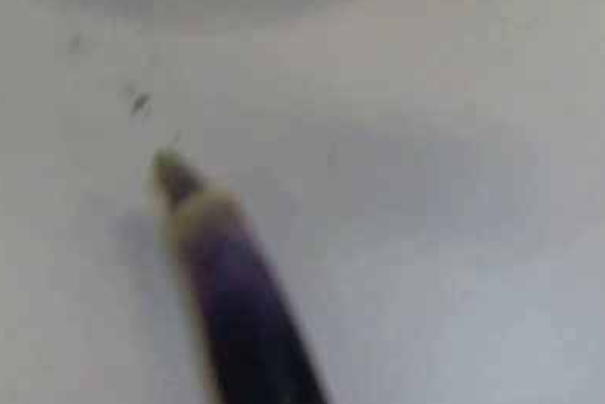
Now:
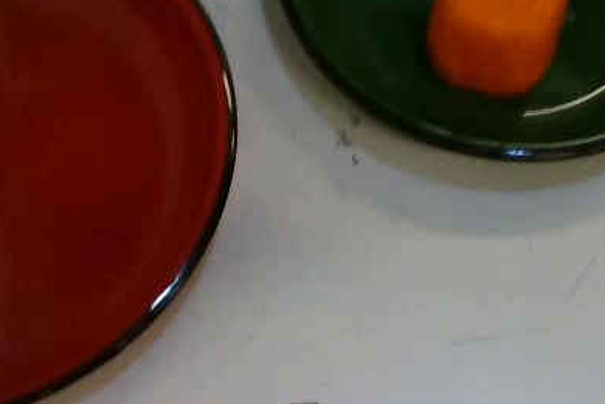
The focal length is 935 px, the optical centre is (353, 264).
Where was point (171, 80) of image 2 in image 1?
out of view
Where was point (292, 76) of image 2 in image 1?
out of view
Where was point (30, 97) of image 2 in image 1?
out of view
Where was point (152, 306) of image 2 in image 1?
out of view
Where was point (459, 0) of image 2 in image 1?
out of view
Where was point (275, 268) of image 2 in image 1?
out of view
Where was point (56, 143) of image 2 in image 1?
out of view
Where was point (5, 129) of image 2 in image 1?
out of view
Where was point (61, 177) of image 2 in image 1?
out of view
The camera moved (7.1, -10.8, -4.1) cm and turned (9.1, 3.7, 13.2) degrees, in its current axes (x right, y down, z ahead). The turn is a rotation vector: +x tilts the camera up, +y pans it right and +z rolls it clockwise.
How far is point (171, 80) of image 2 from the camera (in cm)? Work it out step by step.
In image 1: out of view, so can't triangulate
Depth by eye ≈ 42.7 cm
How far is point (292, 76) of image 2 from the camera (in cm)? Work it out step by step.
In image 1: out of view, so can't triangulate
Depth by eye ≈ 44.7 cm
